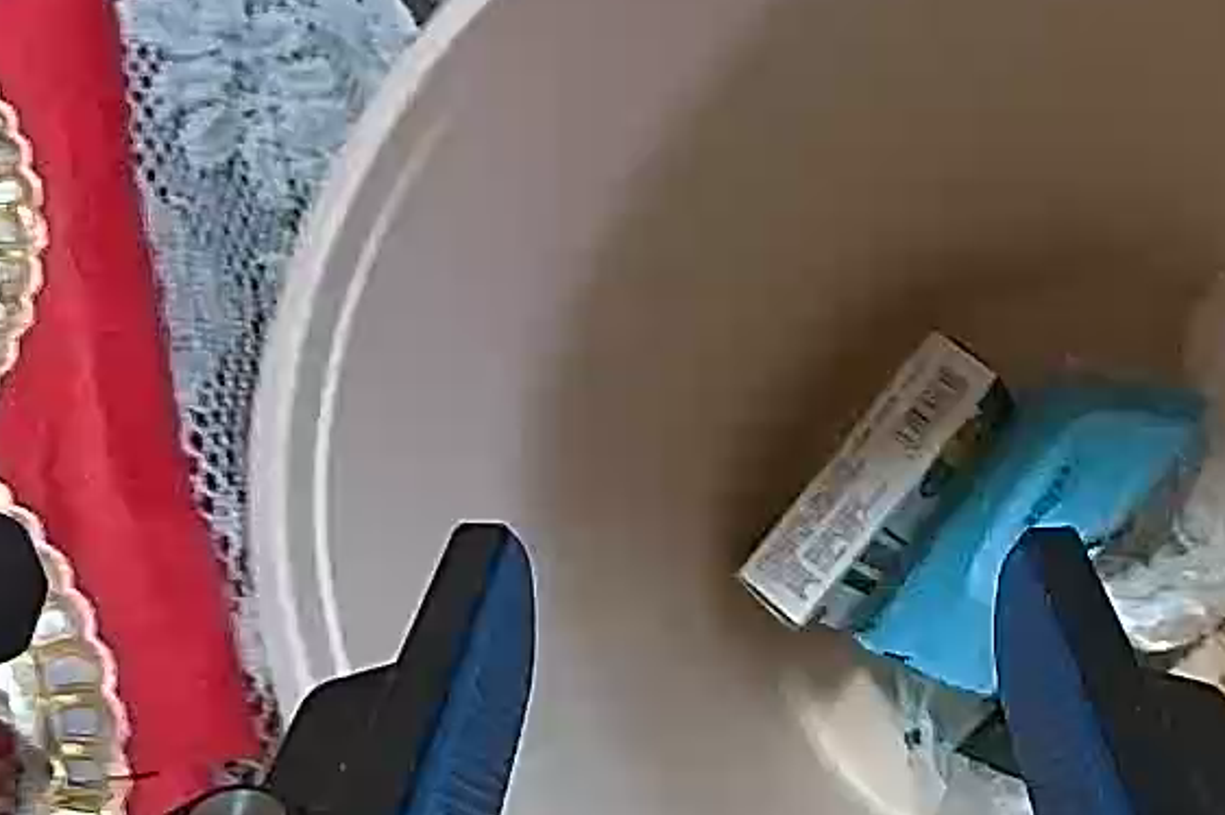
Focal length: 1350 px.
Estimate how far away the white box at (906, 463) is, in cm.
43.2
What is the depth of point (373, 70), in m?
0.446
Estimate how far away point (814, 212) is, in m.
0.384
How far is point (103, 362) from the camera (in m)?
0.247
